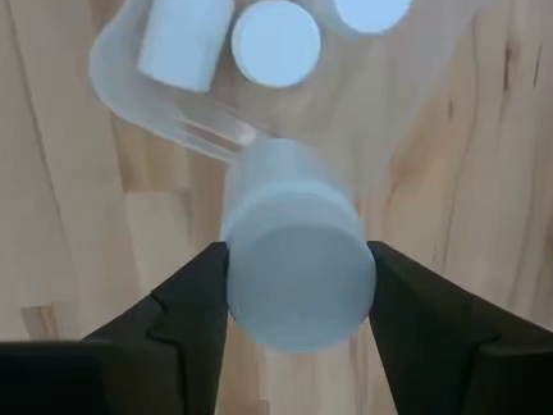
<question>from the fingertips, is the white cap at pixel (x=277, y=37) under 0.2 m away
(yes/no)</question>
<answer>Yes</answer>
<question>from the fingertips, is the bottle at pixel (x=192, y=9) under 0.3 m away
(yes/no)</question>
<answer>Yes</answer>
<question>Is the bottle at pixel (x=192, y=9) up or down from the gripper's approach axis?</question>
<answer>Up</answer>
